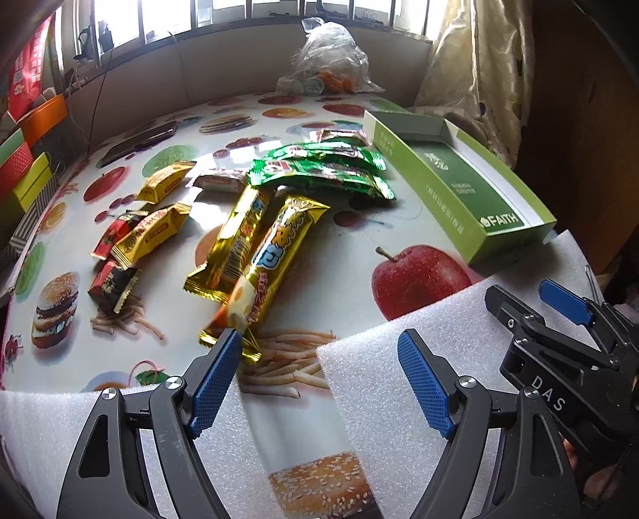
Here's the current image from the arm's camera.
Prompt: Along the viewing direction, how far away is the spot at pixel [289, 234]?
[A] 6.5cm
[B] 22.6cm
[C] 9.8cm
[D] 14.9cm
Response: D

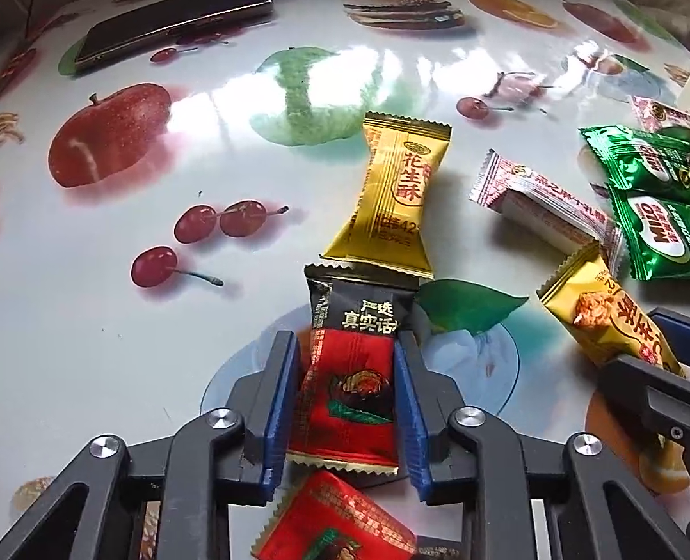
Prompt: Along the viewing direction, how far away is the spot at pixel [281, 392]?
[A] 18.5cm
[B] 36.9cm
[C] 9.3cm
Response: C

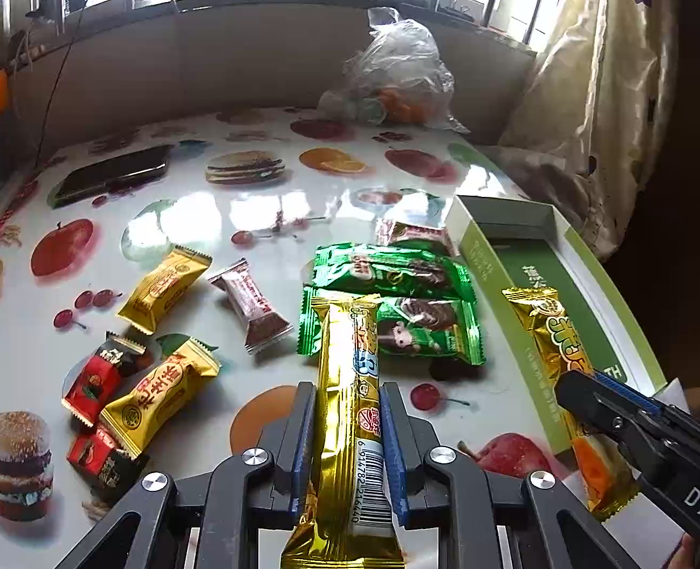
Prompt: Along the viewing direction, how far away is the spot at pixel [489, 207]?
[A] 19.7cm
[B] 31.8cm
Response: B

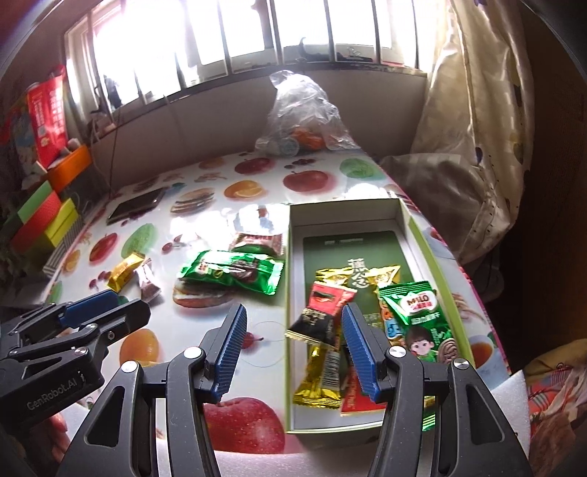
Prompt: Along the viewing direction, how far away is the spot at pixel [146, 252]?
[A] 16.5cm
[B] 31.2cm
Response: B

